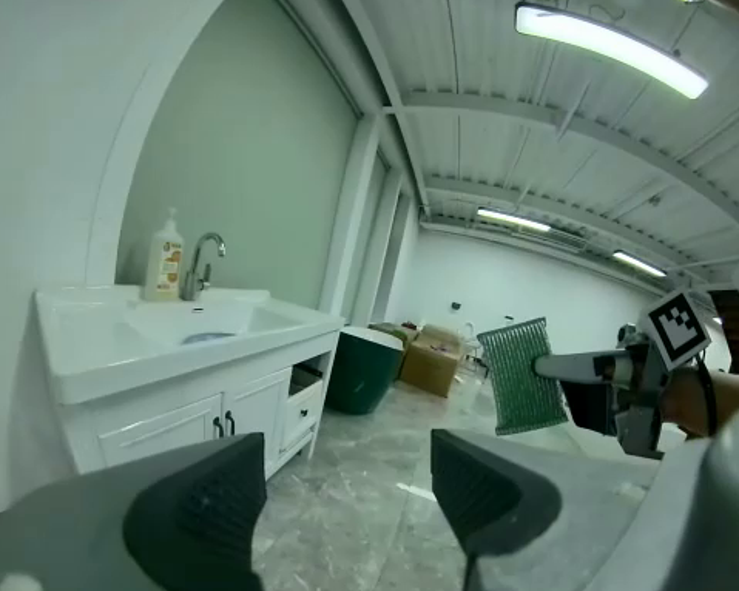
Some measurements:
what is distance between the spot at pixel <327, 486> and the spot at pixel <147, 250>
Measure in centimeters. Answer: 129.9 cm
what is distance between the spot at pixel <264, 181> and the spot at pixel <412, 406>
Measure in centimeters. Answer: 207.6 cm
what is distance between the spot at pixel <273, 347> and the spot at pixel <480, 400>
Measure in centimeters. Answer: 264.3 cm
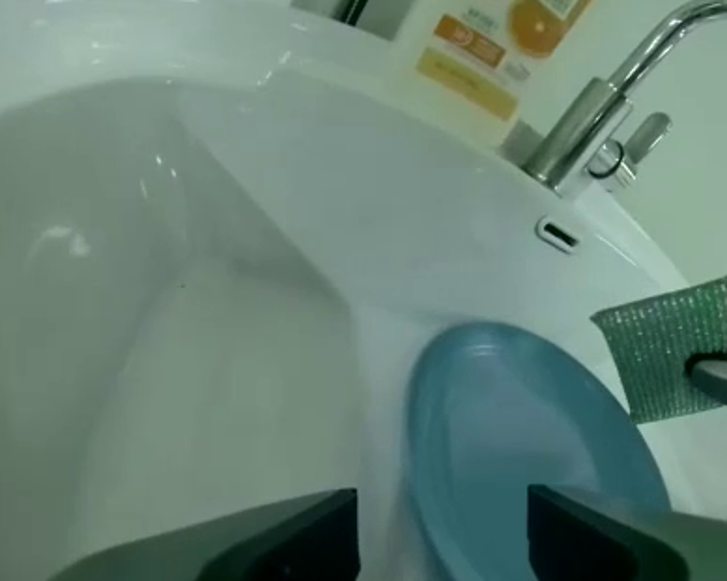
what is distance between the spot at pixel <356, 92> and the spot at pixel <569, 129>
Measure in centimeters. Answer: 17.5 cm
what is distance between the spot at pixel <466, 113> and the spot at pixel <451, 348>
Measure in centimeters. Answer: 16.2 cm
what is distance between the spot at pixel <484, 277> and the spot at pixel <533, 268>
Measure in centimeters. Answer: 4.5 cm
